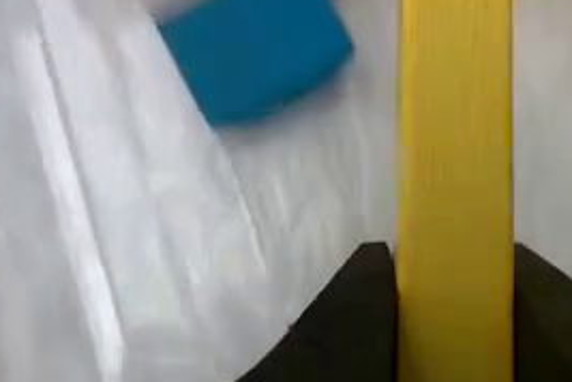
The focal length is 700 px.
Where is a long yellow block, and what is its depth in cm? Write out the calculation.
Pixel: (453, 260)
Edges: (399, 206), (510, 206)
Size in the image = 510 - 399 = 111 px
Actual size: about 1.4 cm
Depth = focal length * actual size / size in the image = 700 * 1.4 / 111 = 8.8 cm
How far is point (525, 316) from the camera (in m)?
0.081
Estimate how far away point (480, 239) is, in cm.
8.4
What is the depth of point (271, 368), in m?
0.068
